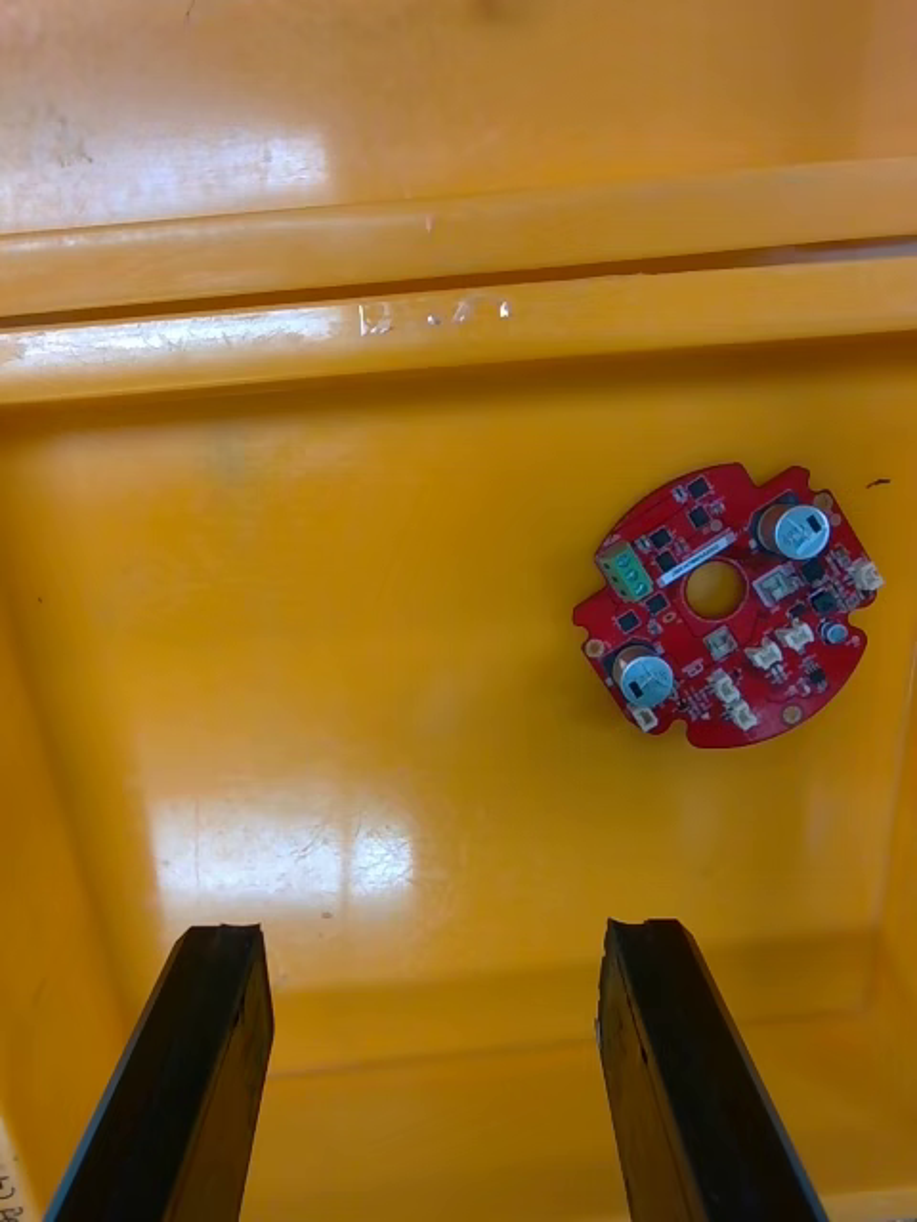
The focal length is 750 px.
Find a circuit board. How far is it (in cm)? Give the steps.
Location: (730, 606)
Endpoints: (651, 493), (807, 719)
Size in the image = √((807 - 651)² + (719 - 493)²) = 275 px
Real size ≈ 9.1 cm
Depth = focal length · real size / size in the image = 750 · 9.1 / 275 = 24.8 cm
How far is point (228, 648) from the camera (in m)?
0.244
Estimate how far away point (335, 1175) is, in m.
0.275
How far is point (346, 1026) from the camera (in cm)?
29.6
